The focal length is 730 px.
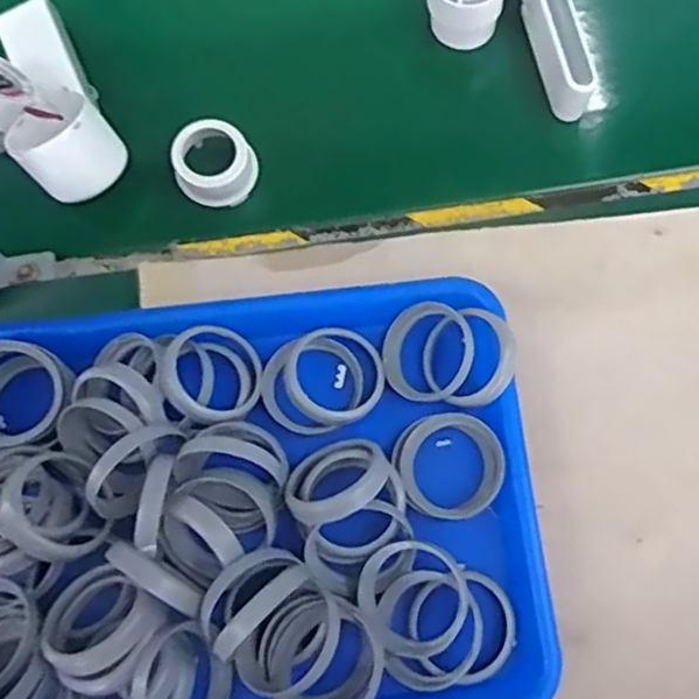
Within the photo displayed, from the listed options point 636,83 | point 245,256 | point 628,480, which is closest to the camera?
point 628,480

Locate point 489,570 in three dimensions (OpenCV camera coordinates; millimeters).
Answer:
(82, 126, 414)

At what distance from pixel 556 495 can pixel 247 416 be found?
0.627ft

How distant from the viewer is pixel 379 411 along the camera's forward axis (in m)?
0.44

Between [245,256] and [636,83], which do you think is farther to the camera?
[636,83]

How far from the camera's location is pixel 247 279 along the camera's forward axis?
484mm

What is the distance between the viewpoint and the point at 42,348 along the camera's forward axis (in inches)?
18.04

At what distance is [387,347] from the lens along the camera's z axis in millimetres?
453

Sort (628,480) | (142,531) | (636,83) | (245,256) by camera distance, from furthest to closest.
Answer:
(636,83) > (245,256) > (628,480) > (142,531)

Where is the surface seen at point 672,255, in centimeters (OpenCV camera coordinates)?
(21.4, -6.2, 46.0)

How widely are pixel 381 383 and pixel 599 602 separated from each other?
18.1 centimetres

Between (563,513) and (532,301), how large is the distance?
134mm

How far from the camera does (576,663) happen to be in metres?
0.41

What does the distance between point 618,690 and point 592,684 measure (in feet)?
0.05

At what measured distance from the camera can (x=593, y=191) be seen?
0.49 meters

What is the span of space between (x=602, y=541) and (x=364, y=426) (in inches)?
6.21

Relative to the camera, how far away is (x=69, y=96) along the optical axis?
1.716ft

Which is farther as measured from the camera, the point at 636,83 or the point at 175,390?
the point at 636,83

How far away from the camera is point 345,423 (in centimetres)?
44.2

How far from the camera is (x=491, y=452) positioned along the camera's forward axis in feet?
1.39

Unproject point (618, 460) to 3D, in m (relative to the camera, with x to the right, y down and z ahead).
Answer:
(0.166, 0.068, 0.434)

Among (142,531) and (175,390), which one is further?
(175,390)

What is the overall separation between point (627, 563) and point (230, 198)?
34.4cm
